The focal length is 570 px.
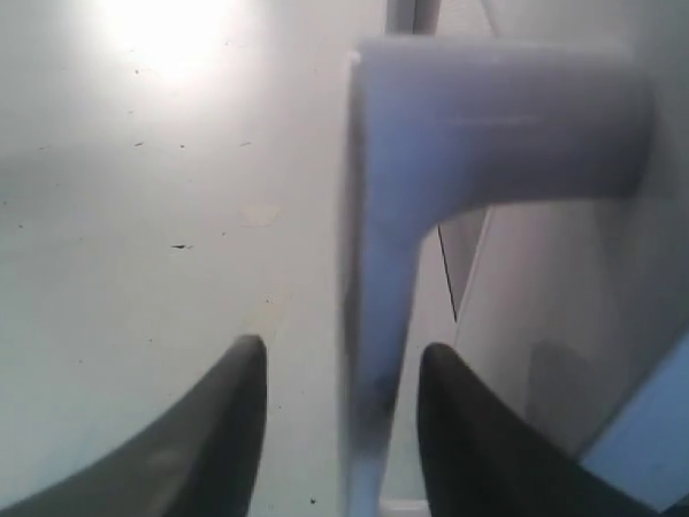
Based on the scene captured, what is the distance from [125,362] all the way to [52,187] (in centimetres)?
16.2

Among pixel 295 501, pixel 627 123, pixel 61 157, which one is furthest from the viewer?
pixel 61 157

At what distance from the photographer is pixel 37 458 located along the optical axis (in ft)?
0.866

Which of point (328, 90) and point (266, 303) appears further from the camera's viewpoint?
point (328, 90)

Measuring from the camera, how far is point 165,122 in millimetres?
439

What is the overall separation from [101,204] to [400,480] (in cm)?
26.1

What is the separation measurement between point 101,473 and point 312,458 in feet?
0.684

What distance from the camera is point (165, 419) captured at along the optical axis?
0.270 ft

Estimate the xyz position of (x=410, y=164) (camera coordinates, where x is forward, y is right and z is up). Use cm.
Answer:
(8.0, 0.9, 1.3)

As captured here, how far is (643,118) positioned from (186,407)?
0.080 metres

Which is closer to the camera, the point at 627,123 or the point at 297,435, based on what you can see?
the point at 627,123

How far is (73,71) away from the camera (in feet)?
1.577

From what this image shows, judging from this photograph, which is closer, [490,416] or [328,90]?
[490,416]

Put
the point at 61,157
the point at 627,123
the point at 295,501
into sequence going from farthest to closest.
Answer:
the point at 61,157
the point at 295,501
the point at 627,123

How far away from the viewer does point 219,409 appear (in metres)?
0.086

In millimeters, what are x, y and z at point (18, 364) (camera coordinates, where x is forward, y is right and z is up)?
(300, -169, -55)

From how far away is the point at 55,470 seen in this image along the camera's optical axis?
26.1cm

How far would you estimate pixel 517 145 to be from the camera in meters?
0.081

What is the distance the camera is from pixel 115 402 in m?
0.284

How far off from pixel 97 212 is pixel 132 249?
45mm

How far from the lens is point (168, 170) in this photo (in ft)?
1.320

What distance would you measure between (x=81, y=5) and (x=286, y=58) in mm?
231

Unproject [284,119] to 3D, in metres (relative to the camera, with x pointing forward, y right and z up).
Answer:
(0.447, -0.048, 0.111)
